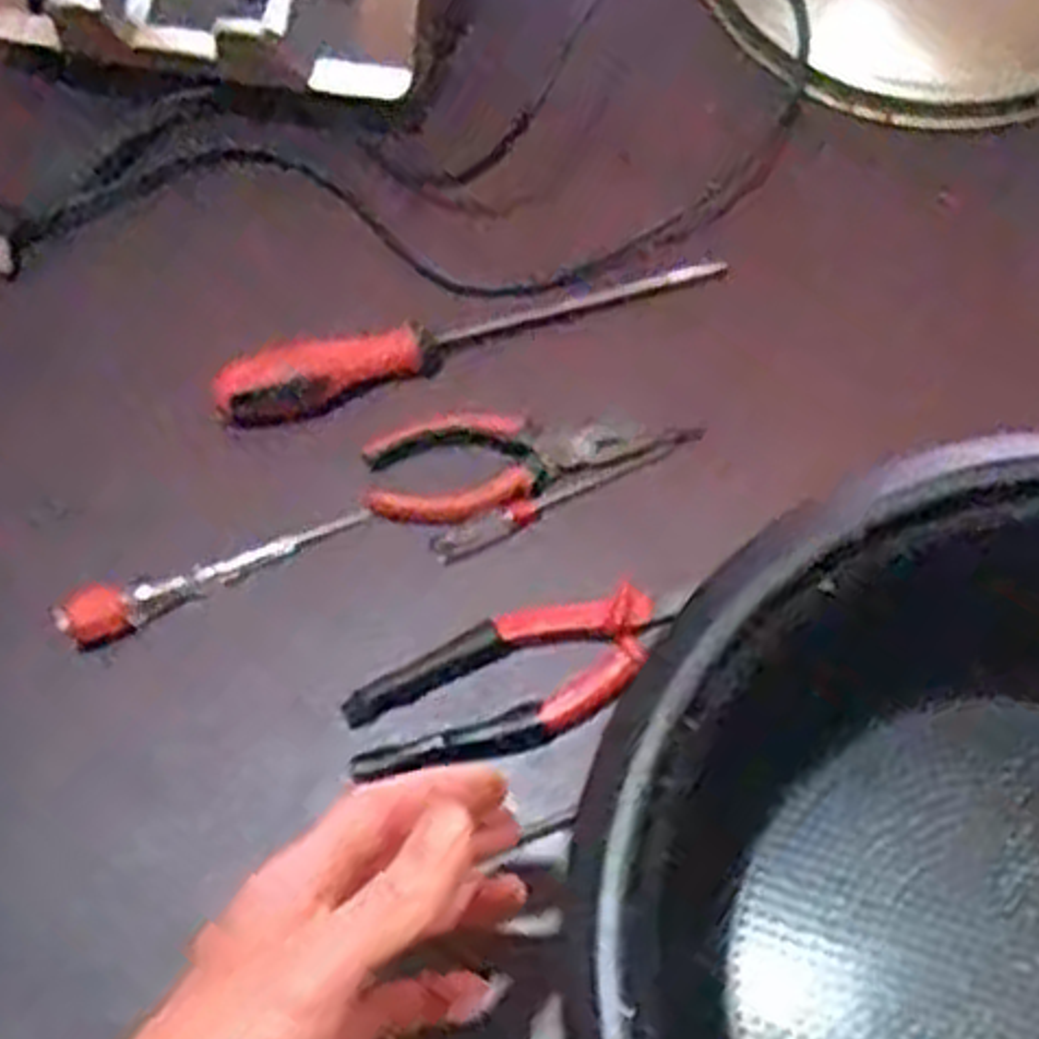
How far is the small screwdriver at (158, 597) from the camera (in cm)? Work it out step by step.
Edge pixels: (75, 646), (366, 510)
Real size across the view ≈ 15.2 cm
Apparent size = √((366 - 75)² + (646 - 510)²) = 321 px
Focal length ≈ 1530 px
Depth = focal length · real size / apparent size = 1530 · 15.2 / 321 = 72.4 cm
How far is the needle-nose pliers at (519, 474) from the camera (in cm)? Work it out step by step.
Edge pixels: (384, 520), (693, 429)
Real size across the view ≈ 15.4 cm
Apparent size = √((693 - 384)² + (520 - 429)²) = 322 px
Depth = focal length · real size / apparent size = 1530 · 15.4 / 322 = 73.2 cm
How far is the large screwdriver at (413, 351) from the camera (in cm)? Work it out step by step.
Edge pixels: (212, 401), (725, 273)
Real size across the view ≈ 25.7 cm
Apparent size = √((725 - 212)² + (401 - 273)²) = 529 px
Depth = focal length · real size / apparent size = 1530 · 25.7 / 529 = 74.3 cm
